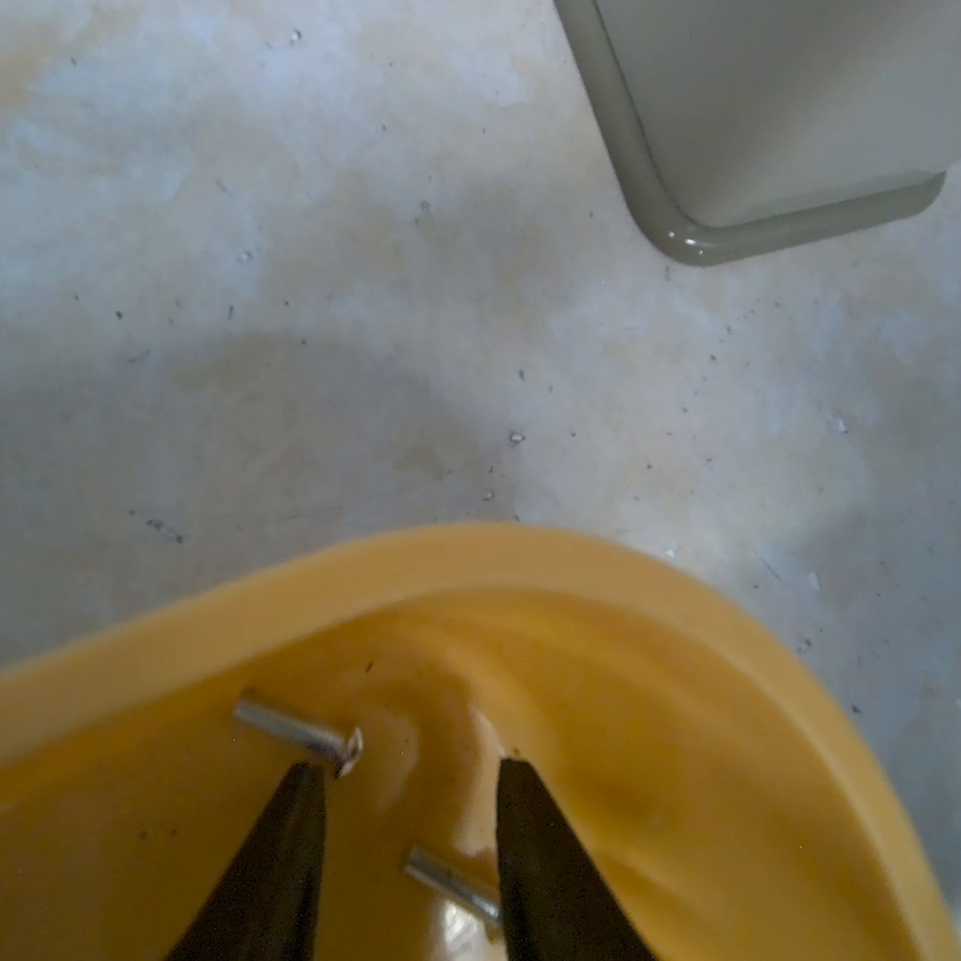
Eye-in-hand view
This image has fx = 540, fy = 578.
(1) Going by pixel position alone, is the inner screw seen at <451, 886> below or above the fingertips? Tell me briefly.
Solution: In the image, the inner screw seen at <451, 886> is below the fingertips.
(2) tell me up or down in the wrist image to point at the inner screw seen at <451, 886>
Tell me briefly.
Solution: Down in the wrist-cam view.
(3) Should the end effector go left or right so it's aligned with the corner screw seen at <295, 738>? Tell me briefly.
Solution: For the corner screw seen at <295, 738>, it's left.
